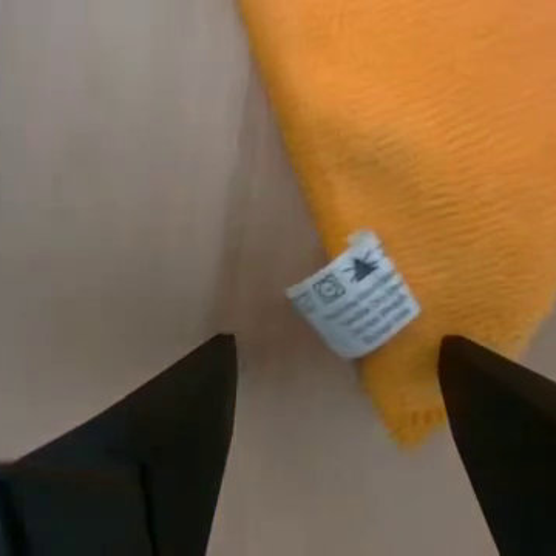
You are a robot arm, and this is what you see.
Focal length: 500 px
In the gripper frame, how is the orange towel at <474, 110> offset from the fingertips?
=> right 2.6 cm, up 5.2 cm, forward 1.2 cm
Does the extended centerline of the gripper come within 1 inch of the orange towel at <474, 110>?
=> no
